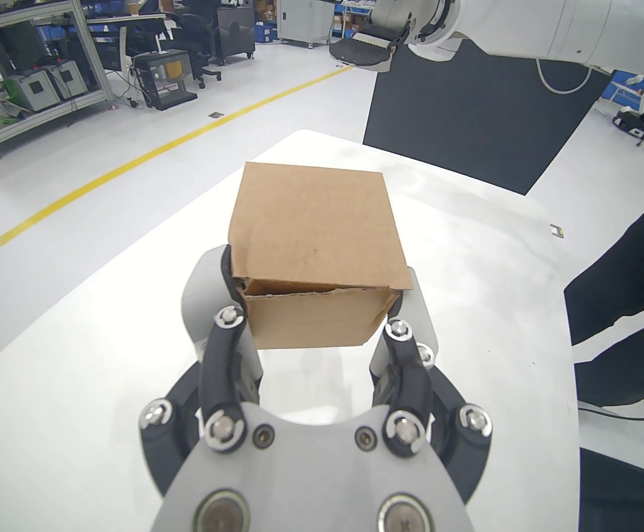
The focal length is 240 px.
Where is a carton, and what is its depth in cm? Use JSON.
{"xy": [315, 237], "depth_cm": 11.1}
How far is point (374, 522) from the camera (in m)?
0.047
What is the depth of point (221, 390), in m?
0.067
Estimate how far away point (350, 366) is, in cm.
26.0
